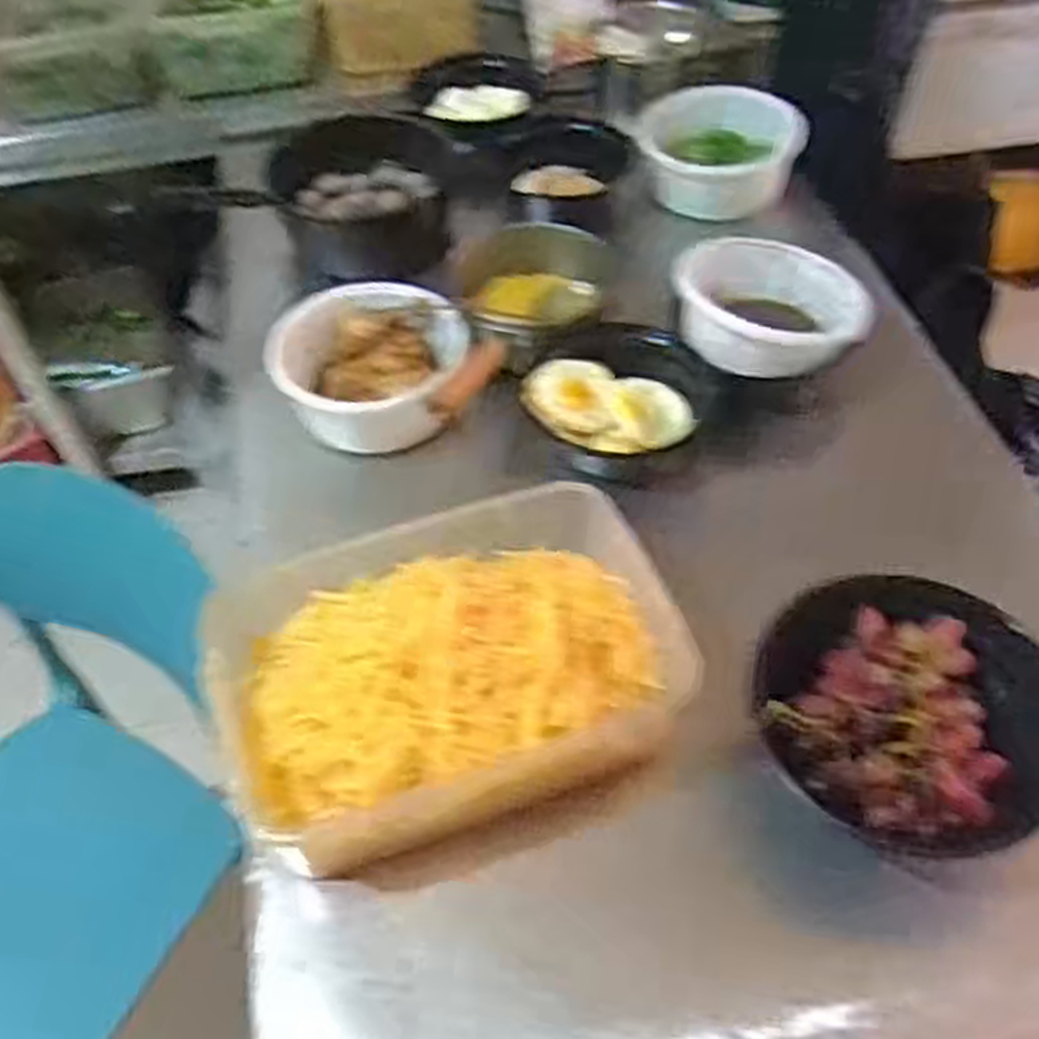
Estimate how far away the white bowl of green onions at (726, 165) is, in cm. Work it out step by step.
Edges: (632, 133), (810, 133)
True span ≈ 19.6 cm
Apparent span = 810 - 632 = 178 px
Focal length ≈ 1030 px
Distance = focal length × true span / apparent span = 1030 × 19.6 / 178 = 113.4 cm
